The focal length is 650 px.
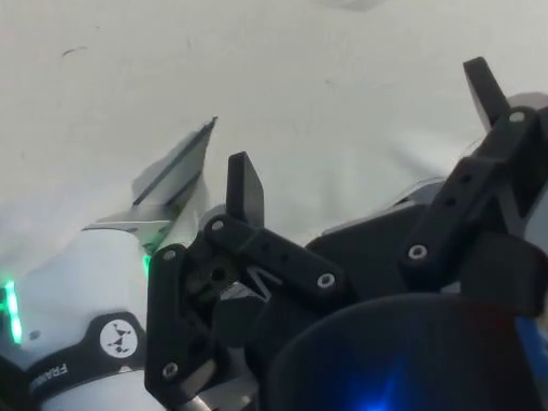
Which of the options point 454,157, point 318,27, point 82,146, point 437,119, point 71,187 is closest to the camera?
point 318,27

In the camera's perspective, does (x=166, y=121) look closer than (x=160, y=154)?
Yes

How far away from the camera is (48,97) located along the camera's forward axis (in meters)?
0.465

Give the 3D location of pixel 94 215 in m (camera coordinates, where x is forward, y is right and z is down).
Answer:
(0.605, -0.166, 0.009)

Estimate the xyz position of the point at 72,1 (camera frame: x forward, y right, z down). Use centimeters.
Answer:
(39.1, -11.9, -12.1)

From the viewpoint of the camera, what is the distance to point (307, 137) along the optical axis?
65.3cm

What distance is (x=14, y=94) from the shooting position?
1.475 ft

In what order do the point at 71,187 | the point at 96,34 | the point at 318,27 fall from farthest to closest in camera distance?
the point at 71,187
the point at 318,27
the point at 96,34

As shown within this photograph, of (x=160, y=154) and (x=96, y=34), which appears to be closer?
(x=96, y=34)

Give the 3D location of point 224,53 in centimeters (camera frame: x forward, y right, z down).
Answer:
(48.5, -3.7, -11.2)

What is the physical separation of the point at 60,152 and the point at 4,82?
4.06 inches

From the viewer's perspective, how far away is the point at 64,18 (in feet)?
1.318

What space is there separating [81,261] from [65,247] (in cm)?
2.2

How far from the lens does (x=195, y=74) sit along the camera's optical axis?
49.7cm

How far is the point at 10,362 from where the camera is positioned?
67.9 centimetres

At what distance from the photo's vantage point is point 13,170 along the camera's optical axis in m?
0.534

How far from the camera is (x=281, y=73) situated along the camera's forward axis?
535 millimetres

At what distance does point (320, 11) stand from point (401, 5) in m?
0.070

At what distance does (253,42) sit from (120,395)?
1.117ft

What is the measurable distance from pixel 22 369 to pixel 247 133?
0.320 metres

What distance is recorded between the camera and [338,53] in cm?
53.6

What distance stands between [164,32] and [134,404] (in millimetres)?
345

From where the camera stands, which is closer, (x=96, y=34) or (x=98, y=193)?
(x=96, y=34)
